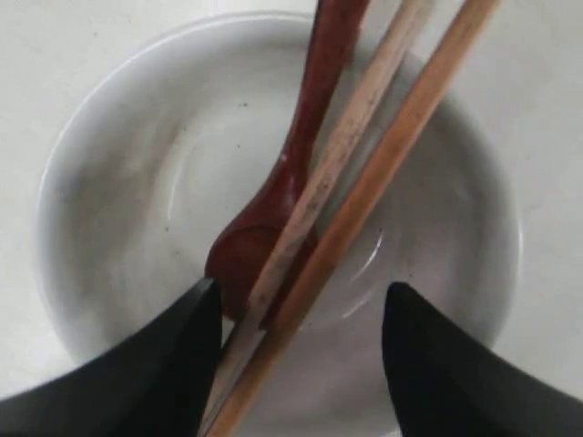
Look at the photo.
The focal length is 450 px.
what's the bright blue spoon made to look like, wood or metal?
wood, but it's dark reddish-brown, not blue
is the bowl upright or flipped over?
The bowl is upright.
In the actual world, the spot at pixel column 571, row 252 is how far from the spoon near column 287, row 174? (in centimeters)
11.8
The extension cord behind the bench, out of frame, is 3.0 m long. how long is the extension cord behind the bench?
The extension cord is 3.0 m long.
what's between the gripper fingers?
a pair of chopsticks
